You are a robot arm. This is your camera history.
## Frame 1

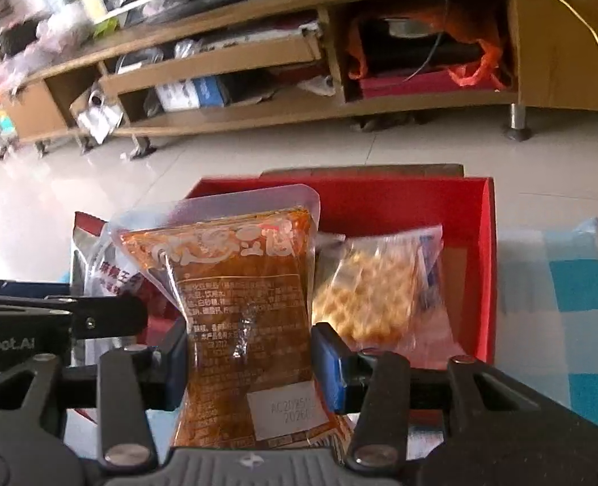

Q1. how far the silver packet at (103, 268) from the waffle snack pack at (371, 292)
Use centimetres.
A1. 17.3 cm

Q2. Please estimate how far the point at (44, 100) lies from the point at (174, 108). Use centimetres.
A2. 61.2 cm

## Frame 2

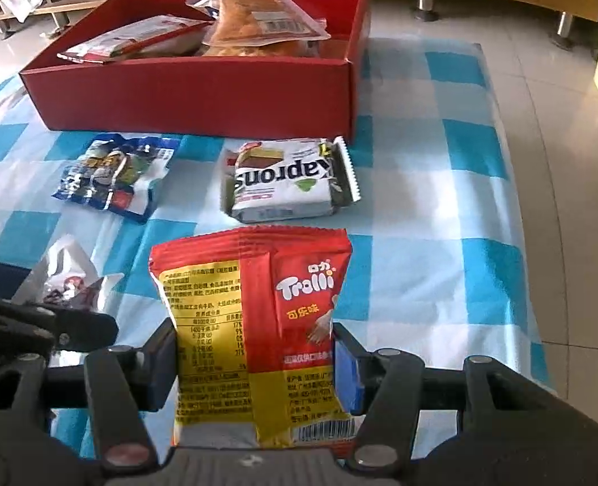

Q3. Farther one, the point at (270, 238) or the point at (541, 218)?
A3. The point at (541, 218)

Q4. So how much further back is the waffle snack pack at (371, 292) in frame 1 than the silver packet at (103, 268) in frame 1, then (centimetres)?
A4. 10.0 cm

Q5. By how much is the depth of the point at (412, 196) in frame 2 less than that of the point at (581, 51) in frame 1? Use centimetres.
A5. 34.1 cm

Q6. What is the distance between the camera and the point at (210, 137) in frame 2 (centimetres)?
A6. 31.3 cm

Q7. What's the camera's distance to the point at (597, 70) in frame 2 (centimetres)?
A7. 75.7 cm

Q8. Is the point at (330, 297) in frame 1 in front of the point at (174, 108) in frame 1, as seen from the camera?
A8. Yes

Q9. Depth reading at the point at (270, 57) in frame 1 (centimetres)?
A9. 85.7 cm

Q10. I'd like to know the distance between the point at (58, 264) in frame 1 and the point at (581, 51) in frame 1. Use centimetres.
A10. 131.1 cm

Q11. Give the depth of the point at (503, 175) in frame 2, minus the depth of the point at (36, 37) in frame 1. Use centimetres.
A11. -113.0 cm

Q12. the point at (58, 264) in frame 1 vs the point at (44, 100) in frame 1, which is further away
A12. The point at (44, 100) in frame 1

